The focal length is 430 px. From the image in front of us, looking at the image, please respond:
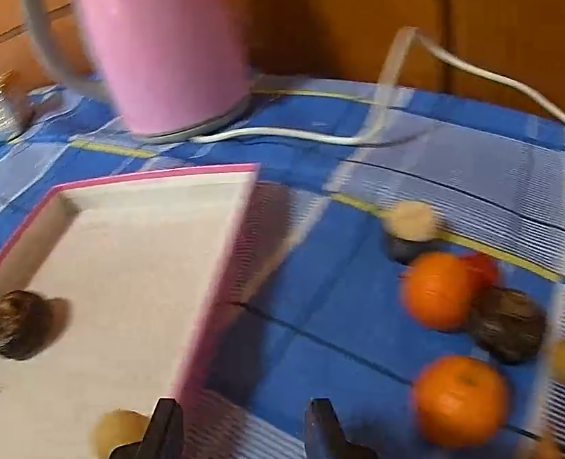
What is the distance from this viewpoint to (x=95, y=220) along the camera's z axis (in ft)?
1.069

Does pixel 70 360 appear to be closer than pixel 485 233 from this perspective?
Yes

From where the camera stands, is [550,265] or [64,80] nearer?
[550,265]

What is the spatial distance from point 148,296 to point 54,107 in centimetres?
56.8

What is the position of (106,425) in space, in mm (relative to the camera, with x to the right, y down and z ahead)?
(-77, 85, 159)

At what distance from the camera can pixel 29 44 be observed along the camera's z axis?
29.57 inches

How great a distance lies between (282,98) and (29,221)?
0.922ft

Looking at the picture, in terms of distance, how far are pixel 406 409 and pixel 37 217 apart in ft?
1.012

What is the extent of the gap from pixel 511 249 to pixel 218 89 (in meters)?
0.291

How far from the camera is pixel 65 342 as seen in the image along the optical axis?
230mm

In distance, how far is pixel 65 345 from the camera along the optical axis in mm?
228

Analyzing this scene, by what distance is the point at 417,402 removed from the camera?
16.6 cm

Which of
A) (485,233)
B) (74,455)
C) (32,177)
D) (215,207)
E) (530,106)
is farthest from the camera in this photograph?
(32,177)

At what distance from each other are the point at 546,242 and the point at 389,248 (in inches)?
4.52

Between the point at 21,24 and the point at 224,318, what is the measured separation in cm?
88.3

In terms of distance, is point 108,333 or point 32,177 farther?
point 32,177

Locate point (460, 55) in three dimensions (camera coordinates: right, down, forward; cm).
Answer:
(19.0, -19.0, 39.8)

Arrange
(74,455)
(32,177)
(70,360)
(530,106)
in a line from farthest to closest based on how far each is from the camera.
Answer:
(32,177) → (530,106) → (70,360) → (74,455)

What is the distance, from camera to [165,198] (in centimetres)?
31.5

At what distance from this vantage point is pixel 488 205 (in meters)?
0.277

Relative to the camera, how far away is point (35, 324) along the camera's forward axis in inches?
8.83

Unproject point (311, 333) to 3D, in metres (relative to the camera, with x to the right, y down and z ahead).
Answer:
(0.015, 0.054, 0.217)

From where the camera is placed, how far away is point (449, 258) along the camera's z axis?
201mm
